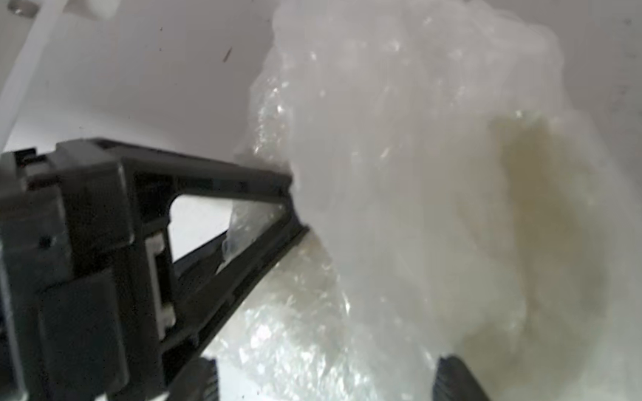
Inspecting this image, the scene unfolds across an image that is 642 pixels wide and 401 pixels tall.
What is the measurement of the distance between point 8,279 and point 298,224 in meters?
0.095

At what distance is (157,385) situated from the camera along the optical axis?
14.2 centimetres

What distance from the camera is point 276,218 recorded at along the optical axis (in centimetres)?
18.8

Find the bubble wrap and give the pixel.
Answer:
(417,121)

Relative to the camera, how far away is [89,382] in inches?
4.80

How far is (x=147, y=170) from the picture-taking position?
0.455ft

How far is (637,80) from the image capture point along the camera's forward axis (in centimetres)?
18.6

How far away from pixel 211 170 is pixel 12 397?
0.236 feet

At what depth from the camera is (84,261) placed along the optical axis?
0.400 feet

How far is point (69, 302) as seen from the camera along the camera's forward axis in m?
0.116

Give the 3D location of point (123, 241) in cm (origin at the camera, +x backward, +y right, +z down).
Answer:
(-12.8, -4.9, 0.8)

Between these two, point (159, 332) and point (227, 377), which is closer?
point (159, 332)

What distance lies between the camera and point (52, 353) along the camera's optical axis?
0.115 m

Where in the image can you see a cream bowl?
[539, 245]

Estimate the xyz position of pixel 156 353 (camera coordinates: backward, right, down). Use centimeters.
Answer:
(-14.0, -4.3, 3.6)

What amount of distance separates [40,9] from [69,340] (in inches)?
3.02

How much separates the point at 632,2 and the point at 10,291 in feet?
0.726
